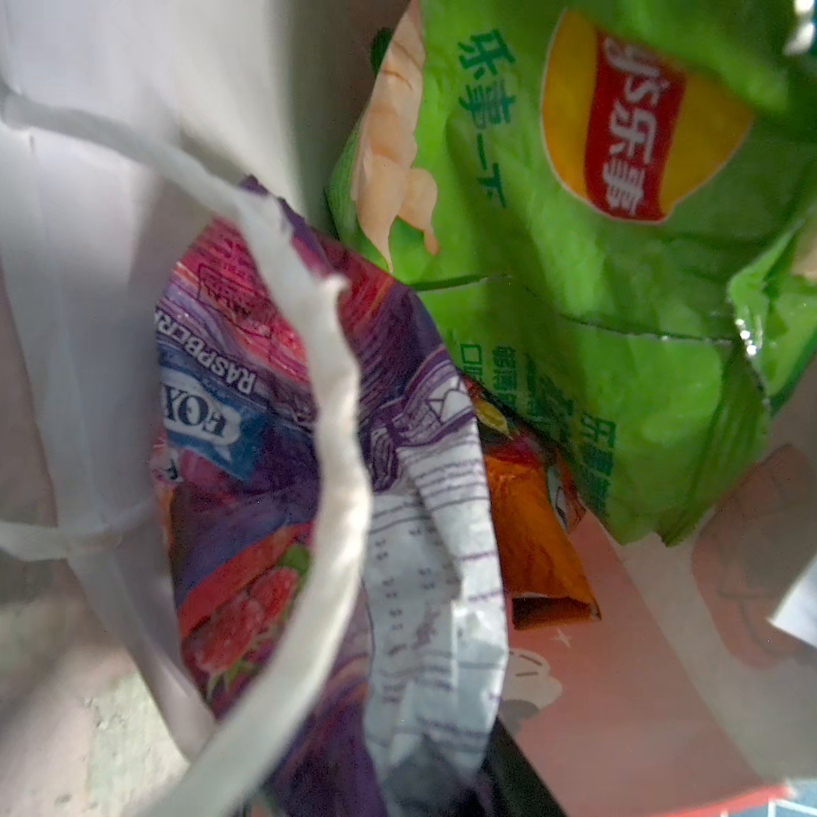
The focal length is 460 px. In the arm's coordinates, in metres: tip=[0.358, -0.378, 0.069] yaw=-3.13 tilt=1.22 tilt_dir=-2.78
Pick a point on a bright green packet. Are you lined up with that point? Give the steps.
Bright green packet: pixel (601, 213)
Where the gripper would land, going straight down: (142, 658)
Error right in the image: about 0.033 m
Error up in the image: about 0.096 m
Image right, in the arm's axes = (cos(yaw), sin(yaw)) = (cos(-3.13), sin(-3.13)) = (-1.000, -0.012)
Image up, in the arm's axes = (-sin(yaw), cos(yaw)) = (0.012, -1.000)
Move = error right * image right + error up * image up = 0.033 * (-1.000, -0.012) + 0.096 * (0.012, -1.000) = (-0.032, -0.096) m
Goal = tip + move = (0.358, -0.378) + (-0.032, -0.096) = (0.326, -0.474) m
Length of the move = sqrt((-0.032)^2 + (-0.096)^2) = 0.101 m
Lined up (within 0.02 m)? 0.101 >= 0.02, so no
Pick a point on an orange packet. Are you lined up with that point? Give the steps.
Orange packet: pixel (532, 538)
Where the gripper would land, going straight down: (142, 658)
Error right in the image: about 0.063 m
Error up in the image: about 0.018 m
Image right, in the arm's axes = (cos(yaw), sin(yaw)) = (cos(-3.13), sin(-3.13)) = (-1.000, -0.012)
Image up, in the arm's axes = (-sin(yaw), cos(yaw)) = (0.012, -1.000)
Move = error right * image right + error up * image up = 0.063 * (-1.000, -0.012) + 0.018 * (0.012, -1.000) = (-0.063, -0.019) m
Goal = tip + move = (0.358, -0.378) + (-0.063, -0.019) = (0.295, -0.397) m
Length of the move = sqrt((-0.063)^2 + (-0.019)^2) = 0.066 m
Lined up (within 0.02 m)? 0.066 >= 0.02, so no
